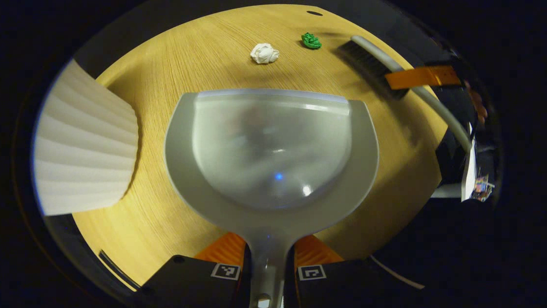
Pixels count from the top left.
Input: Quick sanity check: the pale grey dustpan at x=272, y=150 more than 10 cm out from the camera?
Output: yes
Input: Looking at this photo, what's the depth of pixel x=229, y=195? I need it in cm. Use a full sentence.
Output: Pixel x=229, y=195 lies at roughly 15.3 cm from the camera.
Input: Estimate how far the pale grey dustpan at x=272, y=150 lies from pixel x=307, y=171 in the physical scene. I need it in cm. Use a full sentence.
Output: distance from pixel x=307, y=171 to the pale grey dustpan at x=272, y=150 is roughly 4.6 cm
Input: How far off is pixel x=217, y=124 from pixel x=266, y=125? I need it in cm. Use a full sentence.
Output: In the real scene, pixel x=266, y=125 and pixel x=217, y=124 are separated by 5.7 cm, point to point.
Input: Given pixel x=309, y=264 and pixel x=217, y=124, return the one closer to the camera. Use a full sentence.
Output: Looking at pixel x=309, y=264 and pixel x=217, y=124, what sits nearer the lens is pixel x=309, y=264.
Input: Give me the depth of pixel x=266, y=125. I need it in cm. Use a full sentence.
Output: From the lens, pixel x=266, y=125 is about 17.1 cm away.
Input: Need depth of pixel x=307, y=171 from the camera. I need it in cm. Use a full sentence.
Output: From the lens, pixel x=307, y=171 is about 16.3 cm away.
